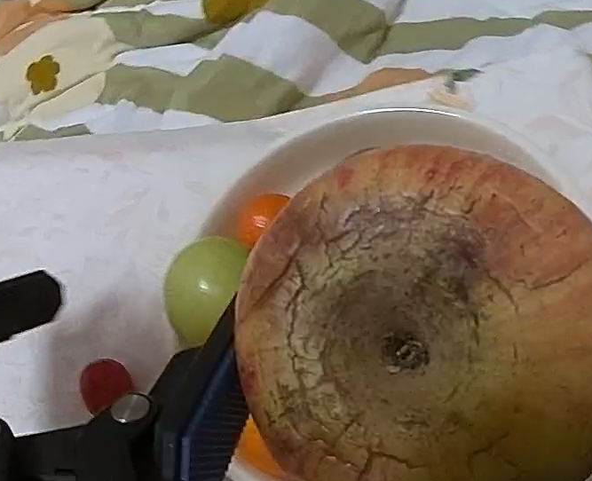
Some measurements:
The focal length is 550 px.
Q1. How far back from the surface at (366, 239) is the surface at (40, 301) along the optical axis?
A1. 90 millimeters

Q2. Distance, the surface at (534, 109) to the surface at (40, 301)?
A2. 256 millimeters

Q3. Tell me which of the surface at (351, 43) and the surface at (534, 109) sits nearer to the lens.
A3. the surface at (534, 109)

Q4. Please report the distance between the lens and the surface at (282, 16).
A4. 568 millimeters

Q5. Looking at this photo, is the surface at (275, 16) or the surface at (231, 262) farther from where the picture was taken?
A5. the surface at (275, 16)

